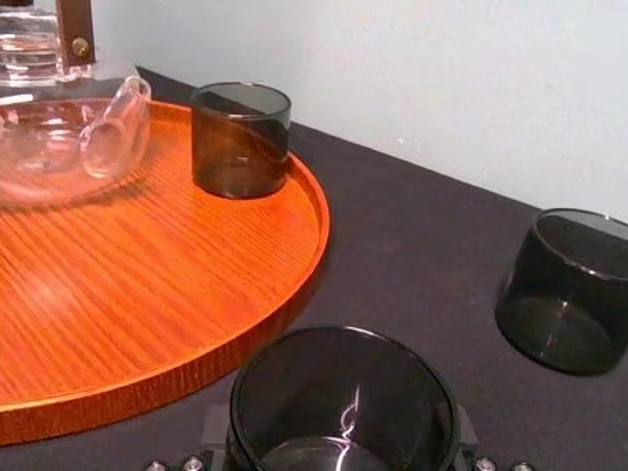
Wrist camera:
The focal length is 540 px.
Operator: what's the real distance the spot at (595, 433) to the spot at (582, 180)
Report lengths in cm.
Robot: Close to 23.3 centimeters.
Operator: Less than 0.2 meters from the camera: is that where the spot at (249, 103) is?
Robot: nope
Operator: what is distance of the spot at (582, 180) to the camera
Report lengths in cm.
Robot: The depth is 40.9 centimeters.
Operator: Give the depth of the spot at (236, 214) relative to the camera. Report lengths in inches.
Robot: The depth is 13.8 inches.
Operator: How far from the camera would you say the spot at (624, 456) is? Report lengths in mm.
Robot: Around 222 millimeters.
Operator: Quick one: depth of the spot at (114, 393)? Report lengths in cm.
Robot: That's 20.0 centimeters.
